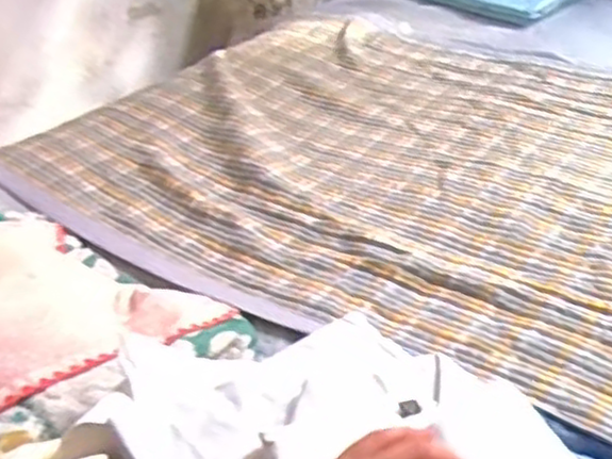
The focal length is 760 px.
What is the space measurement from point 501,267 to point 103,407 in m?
0.51

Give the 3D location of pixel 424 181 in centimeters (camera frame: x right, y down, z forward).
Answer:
(17.9, -7.2, 112.3)

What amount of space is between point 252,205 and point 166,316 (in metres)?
0.35

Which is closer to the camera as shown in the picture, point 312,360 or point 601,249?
point 312,360

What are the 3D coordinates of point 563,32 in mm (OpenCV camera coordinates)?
(535, -410, 1518)

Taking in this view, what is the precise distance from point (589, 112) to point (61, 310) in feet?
2.86

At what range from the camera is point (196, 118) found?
140.3 cm

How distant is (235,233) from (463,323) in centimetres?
38.8

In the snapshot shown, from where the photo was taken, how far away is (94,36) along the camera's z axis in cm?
194.5

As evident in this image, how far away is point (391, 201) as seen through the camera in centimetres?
109.7

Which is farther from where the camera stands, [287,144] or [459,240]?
[287,144]

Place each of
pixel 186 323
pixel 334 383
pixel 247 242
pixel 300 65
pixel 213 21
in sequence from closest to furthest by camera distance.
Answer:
1. pixel 334 383
2. pixel 186 323
3. pixel 247 242
4. pixel 300 65
5. pixel 213 21

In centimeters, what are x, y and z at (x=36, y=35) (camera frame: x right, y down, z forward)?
(-60.6, -44.2, 182.1)

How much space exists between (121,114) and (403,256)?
28.89 inches

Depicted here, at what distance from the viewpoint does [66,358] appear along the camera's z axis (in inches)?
29.49

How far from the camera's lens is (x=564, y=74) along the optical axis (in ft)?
4.45

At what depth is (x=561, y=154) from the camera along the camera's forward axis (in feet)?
3.69

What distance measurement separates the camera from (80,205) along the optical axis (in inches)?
48.21

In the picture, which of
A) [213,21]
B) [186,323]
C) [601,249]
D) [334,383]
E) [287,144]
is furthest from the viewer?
[213,21]

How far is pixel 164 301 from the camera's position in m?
0.86

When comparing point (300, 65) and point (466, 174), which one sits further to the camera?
point (300, 65)

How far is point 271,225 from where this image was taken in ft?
3.62

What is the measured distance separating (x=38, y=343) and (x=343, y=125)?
2.372 feet
